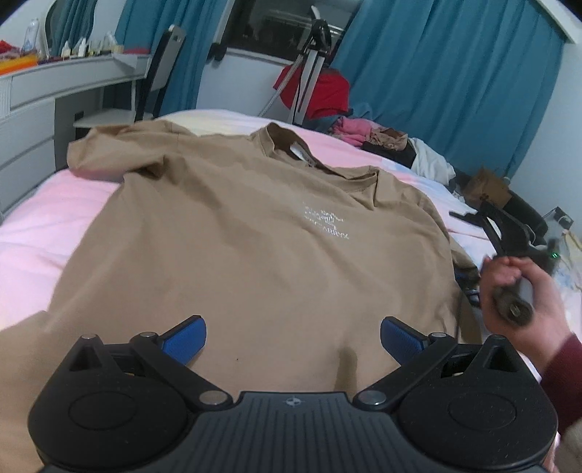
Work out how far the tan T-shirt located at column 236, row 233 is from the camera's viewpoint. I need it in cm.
25.6

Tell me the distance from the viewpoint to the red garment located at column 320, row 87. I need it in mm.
1181

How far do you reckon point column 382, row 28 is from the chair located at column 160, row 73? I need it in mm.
1291

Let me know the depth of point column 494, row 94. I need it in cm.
127.8

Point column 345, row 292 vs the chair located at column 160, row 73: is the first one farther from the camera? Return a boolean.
false

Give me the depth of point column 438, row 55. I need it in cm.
121.0

